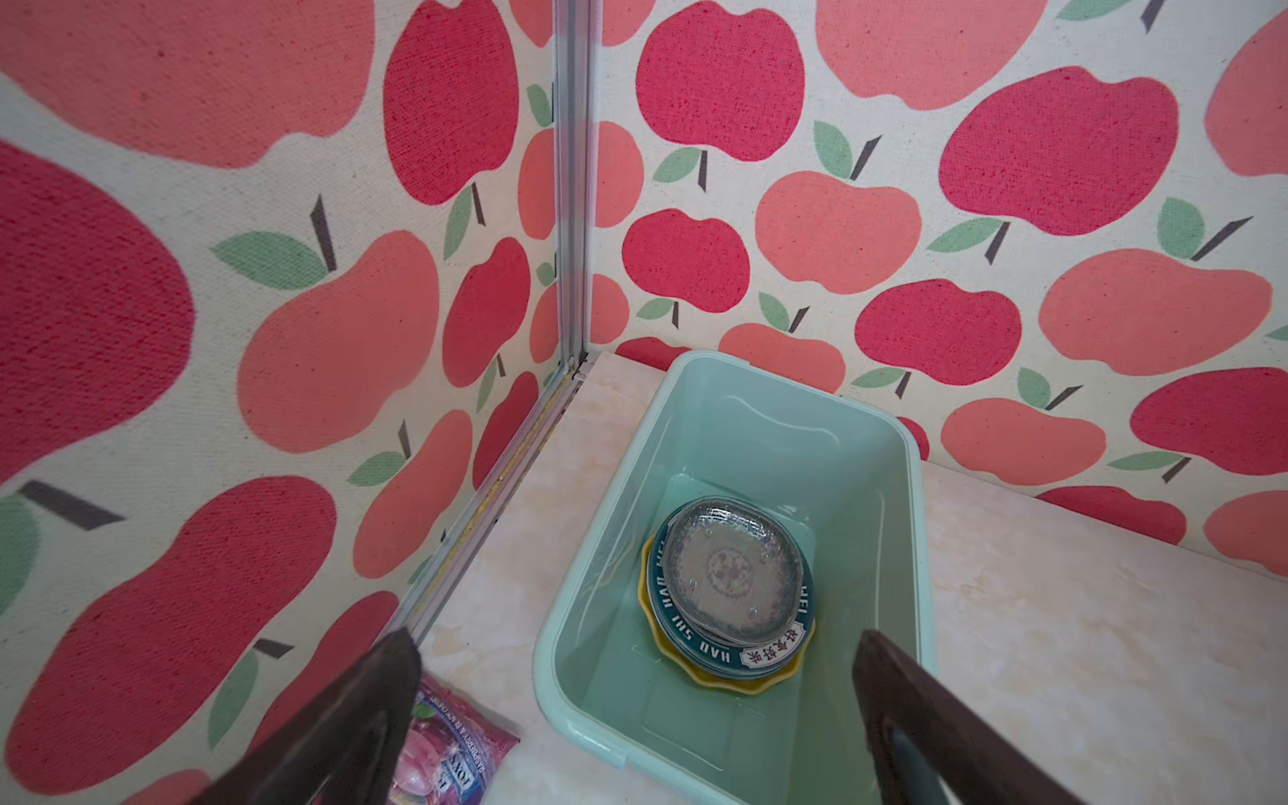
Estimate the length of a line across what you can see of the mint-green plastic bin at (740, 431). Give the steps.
Real size ~ 25.6 cm
Opposite edges: (591, 523), (933, 667)
Apparent size = sqrt((933 - 591)**2 + (667 - 523)**2) = 371 px
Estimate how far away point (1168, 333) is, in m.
0.500
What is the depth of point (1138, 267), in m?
0.476
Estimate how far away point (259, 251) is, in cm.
25.9
